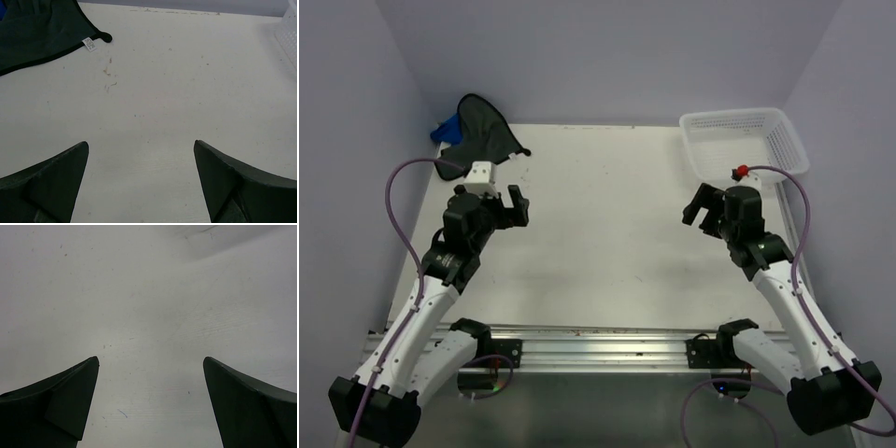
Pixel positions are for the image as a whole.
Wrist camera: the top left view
left/right shift for the dark towel @ (37, 32) - Left: 24.6 cm.
fingertips → the small white label @ (89, 43) - 37.9 cm.
TCP to the dark towel @ (37, 32) along tool axis - 32.5 cm.
